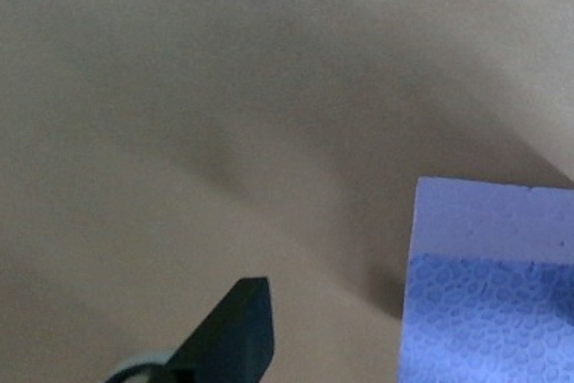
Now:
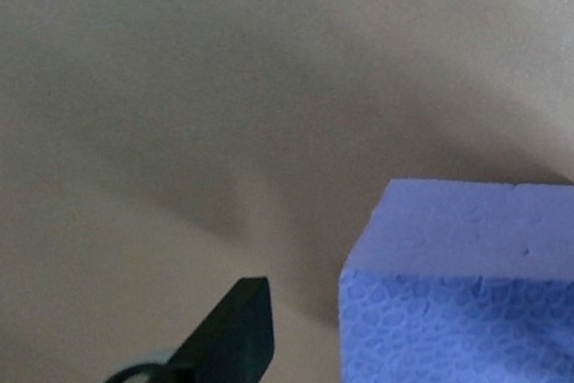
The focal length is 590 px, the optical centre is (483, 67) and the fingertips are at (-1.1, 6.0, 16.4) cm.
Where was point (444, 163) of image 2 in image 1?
[463, 161]
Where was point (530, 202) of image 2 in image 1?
[550, 203]
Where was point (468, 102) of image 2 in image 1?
[488, 109]
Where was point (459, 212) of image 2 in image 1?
[491, 208]
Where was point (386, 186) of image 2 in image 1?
[417, 181]
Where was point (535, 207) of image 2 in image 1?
[555, 207]
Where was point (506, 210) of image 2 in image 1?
[531, 208]
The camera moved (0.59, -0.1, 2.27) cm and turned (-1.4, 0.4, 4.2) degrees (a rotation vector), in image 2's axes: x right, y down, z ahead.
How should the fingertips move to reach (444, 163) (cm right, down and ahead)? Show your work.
Same point in image 1: (463, 161)
Lens distortion: small
With the camera's turn undone = (463, 161) rotated by (1.4, -0.4, -4.2) degrees = (465, 148)
Parallax in x = 465 − 444 = 21 px
Pixels from centre = 465 − 483 = -18 px
Depth = (focal length × move right − pixels from centre × move ahead) / parallax = (590 × 0.59 − (-18) × 2.27) / 21 = (348.1 − (-40.86)) / 21 = 388.96 / 21 = 18.5 cm
Right of the camera = (x − centre x) × depth / focal length = (444 − 483) × 18.5 / 590 = -1.2 cm
Down from the camera = (y − centre y) × depth / focal length = (163 − 67) × 18.5 / 590 = 3.0 cm
Offset = (right, down, depth) − fingertips = (-1.2, 3.0, 18.5) − (-1.1, 6.0, 16.4) = (-0.1, -3.0, 2.1) cm
Is that point where the fingertips would close? no
